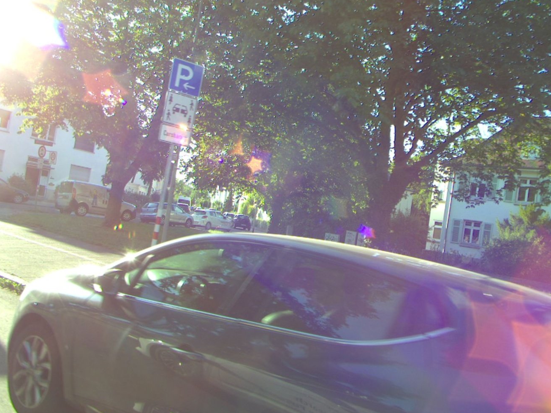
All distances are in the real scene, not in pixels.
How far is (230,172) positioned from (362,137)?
11967 millimetres

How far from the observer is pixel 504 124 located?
6.45 m

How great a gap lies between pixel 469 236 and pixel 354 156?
2771cm

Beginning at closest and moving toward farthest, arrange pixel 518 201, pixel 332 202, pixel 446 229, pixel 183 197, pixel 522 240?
pixel 332 202
pixel 522 240
pixel 518 201
pixel 446 229
pixel 183 197

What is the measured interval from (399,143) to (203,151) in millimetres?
14669

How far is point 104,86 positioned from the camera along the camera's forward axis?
38.4ft

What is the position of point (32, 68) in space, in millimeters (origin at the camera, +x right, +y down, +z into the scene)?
(-7467, -4085, 13113)

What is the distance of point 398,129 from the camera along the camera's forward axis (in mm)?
11115

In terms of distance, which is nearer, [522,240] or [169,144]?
[169,144]

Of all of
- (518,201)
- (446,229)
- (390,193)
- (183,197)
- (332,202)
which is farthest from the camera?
(183,197)

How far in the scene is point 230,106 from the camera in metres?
10.7

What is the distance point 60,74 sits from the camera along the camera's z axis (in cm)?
1324

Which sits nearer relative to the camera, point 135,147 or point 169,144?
point 169,144

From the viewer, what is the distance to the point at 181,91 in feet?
18.4

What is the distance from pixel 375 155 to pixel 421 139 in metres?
1.73

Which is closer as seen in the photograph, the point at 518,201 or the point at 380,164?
the point at 380,164

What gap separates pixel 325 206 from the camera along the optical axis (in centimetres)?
2708

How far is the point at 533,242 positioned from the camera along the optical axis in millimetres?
25546

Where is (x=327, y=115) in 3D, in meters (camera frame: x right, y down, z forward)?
(1.27, -2.09, 9.92)

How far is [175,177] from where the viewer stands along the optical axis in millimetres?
10437

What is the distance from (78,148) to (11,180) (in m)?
6.15

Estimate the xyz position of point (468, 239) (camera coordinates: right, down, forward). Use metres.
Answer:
(15.43, 2.54, 32.68)

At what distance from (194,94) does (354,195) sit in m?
18.2
